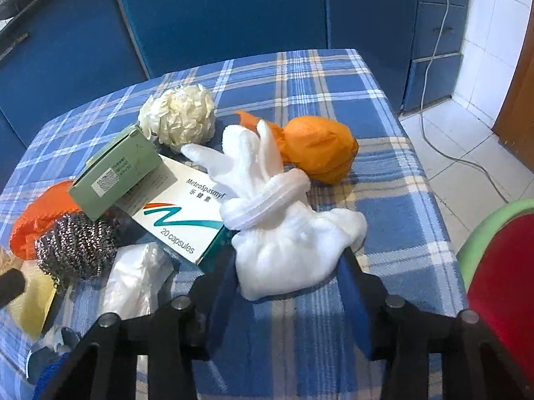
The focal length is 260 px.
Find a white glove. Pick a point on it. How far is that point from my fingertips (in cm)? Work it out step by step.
Where the fingertips would meet: pixel (290, 257), depth ≈ 12.9 cm
White glove: pixel (287, 245), depth ≈ 10.7 cm
Ahead = object depth - fingertip depth = 10.7 - 12.9 = -2.2 cm
Right of the fingertips ≈ -0.1 cm
Down from the fingertips ≈ -1.2 cm
Distance = sqrt(ahead^2 + right^2 + down^2) = sqrt((-2.2)^2 + (-0.1)^2 + (-1.2)^2) = 2.5 cm
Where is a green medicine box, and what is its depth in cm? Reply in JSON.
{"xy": [129, 156], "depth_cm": 12.3}
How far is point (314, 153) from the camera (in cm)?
11.2
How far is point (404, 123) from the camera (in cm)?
101.1
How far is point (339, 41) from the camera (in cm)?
63.8
